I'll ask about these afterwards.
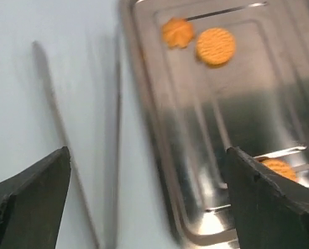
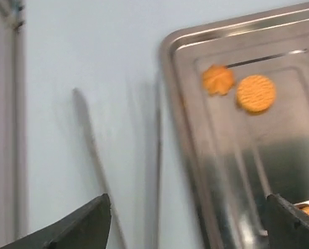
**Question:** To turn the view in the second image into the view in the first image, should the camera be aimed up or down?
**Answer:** Down

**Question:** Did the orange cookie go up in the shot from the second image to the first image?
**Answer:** Yes

